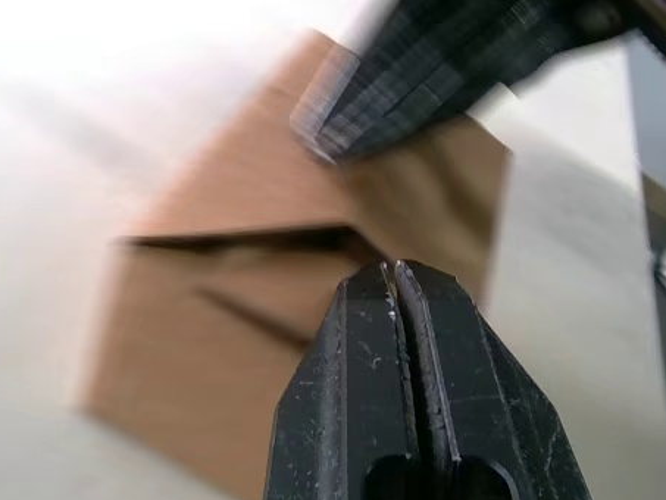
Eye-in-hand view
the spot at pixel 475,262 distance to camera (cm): 13.7
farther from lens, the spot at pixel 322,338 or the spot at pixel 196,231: spot at pixel 196,231
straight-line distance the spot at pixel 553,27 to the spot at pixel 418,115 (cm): 4.1
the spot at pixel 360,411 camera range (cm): 6.1
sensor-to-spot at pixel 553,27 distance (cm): 13.7
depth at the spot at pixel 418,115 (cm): 13.1
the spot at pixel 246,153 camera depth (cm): 12.0
